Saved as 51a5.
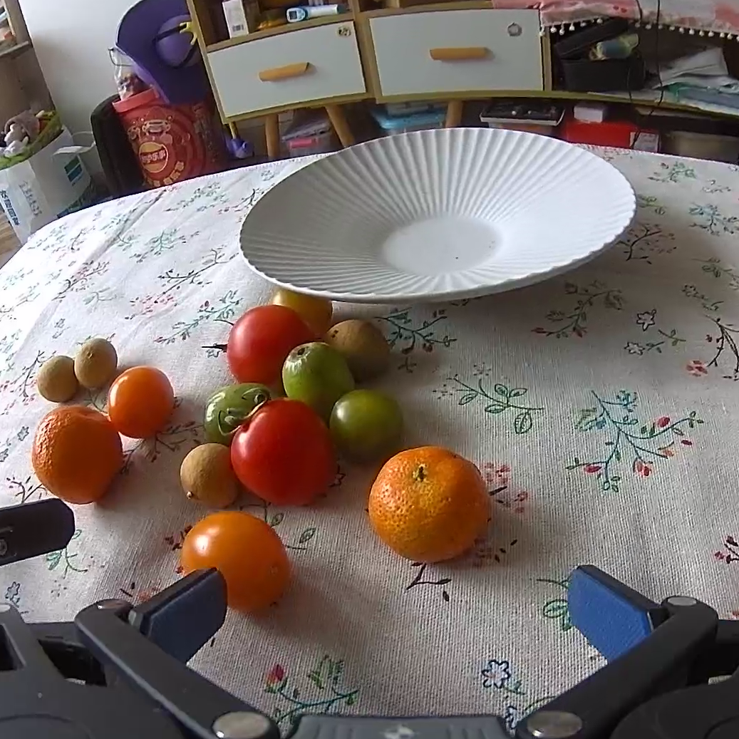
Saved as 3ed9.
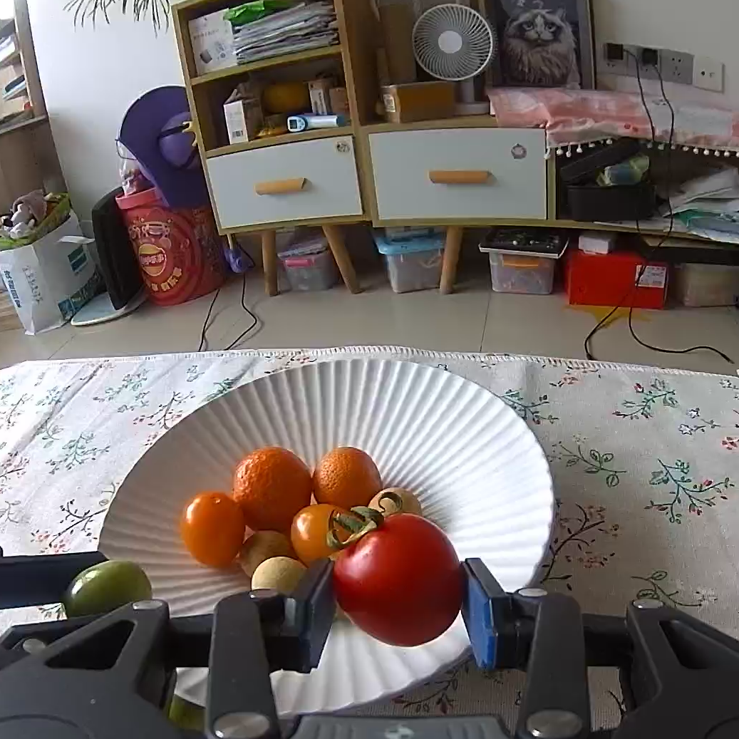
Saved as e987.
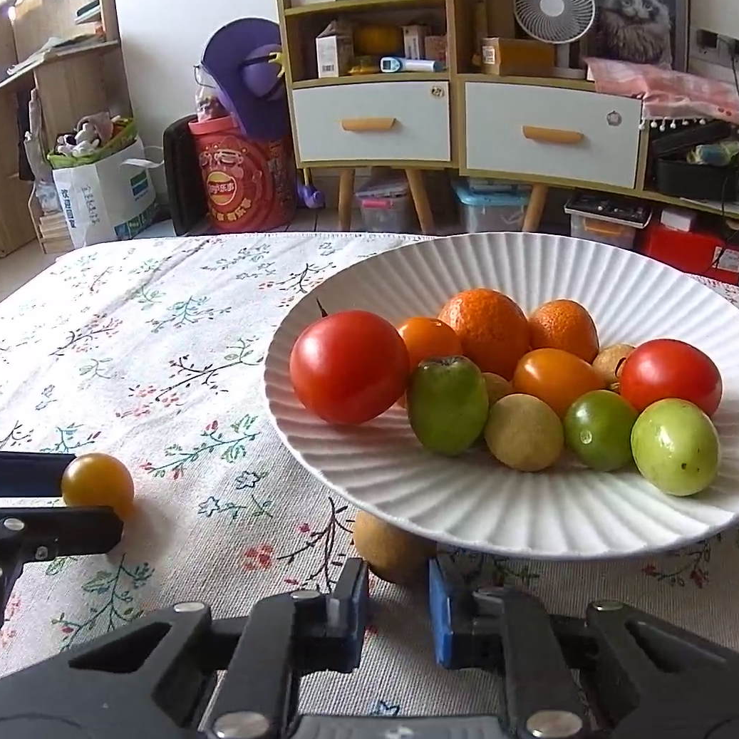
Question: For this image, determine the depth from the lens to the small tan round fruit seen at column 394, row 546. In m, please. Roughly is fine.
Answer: It's about 0.15 meters away.

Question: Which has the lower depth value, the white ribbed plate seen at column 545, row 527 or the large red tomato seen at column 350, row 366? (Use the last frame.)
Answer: The white ribbed plate is nearer the lens.

